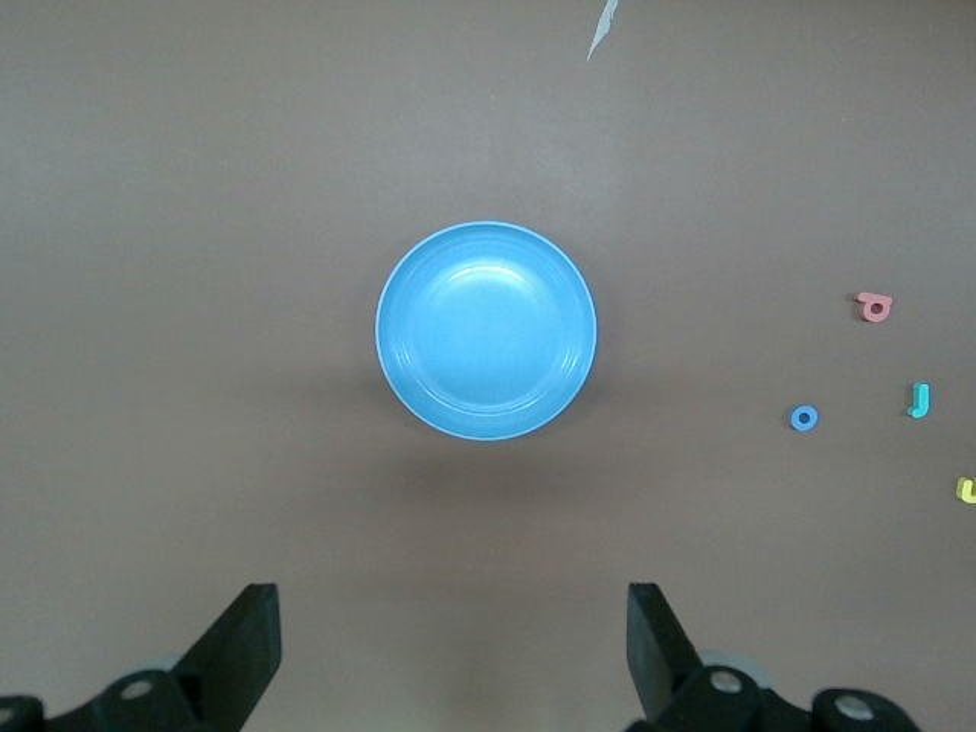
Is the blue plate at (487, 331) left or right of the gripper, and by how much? 0.5 centimeters right
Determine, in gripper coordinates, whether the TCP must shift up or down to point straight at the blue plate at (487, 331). up
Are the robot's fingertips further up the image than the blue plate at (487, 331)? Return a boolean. false
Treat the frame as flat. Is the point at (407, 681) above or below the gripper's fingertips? below
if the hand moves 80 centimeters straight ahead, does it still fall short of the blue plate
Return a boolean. false
